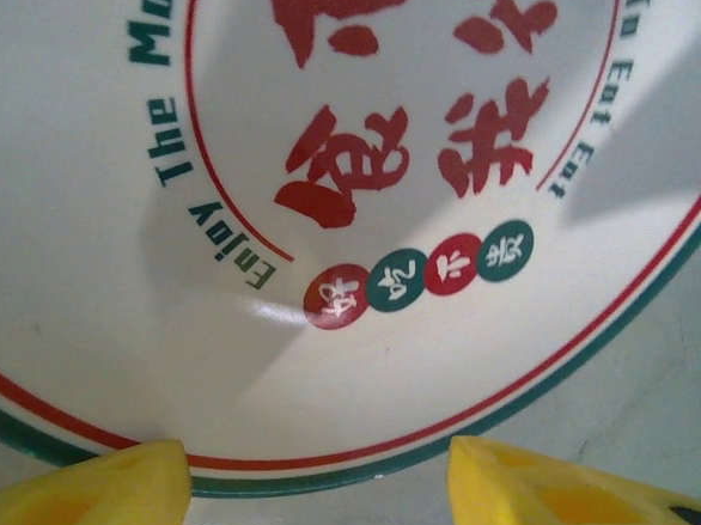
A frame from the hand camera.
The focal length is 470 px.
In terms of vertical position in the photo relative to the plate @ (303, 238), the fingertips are further down.
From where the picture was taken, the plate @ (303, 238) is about 98 mm away.
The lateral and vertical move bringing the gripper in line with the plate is 2 mm left and 38 mm up.
